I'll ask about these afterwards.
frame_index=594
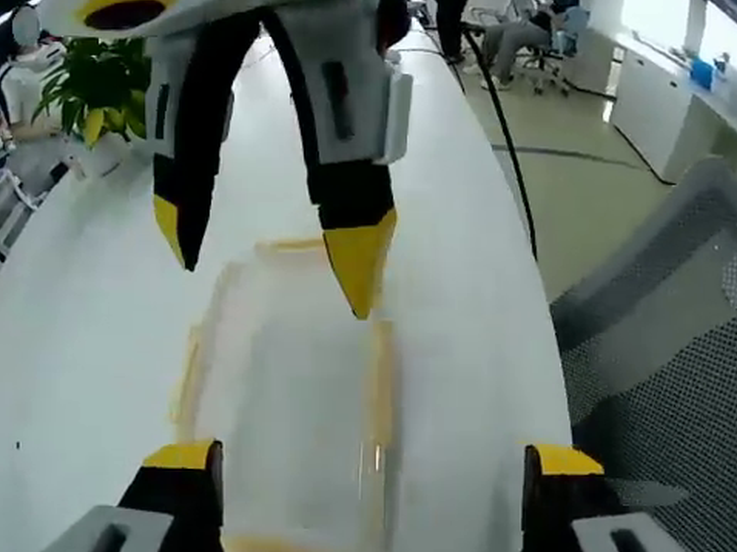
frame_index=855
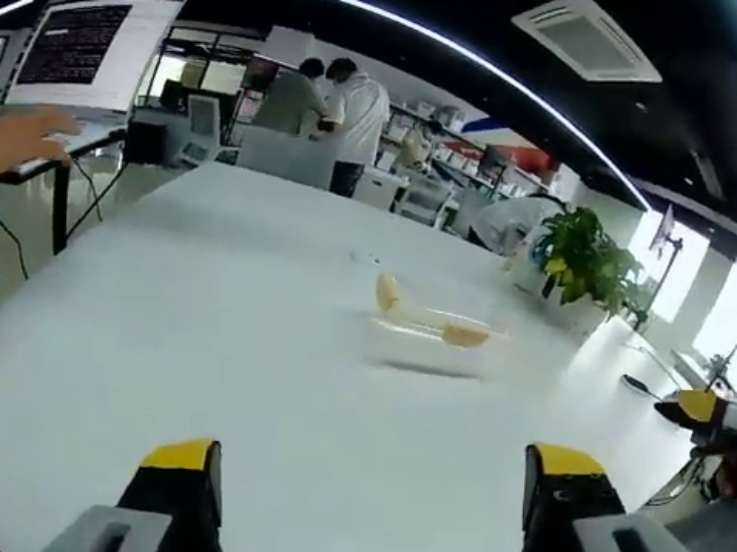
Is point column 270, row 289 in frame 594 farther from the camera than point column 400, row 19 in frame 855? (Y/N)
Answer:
N
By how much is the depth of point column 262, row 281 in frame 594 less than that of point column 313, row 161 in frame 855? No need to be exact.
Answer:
1183 mm
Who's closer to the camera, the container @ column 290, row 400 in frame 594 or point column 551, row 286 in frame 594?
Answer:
the container @ column 290, row 400 in frame 594
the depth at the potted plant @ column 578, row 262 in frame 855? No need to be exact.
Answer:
731 mm
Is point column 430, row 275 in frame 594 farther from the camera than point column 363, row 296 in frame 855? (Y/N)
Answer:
N
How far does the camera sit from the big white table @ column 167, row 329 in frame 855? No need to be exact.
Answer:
274 mm
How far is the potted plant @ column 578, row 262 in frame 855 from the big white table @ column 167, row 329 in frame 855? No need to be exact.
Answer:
883 mm
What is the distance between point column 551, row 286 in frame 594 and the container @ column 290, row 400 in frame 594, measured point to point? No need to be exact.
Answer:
1228 mm
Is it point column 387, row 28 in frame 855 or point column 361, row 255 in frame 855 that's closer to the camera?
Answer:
point column 361, row 255 in frame 855
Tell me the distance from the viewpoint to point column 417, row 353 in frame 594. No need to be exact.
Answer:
227 mm
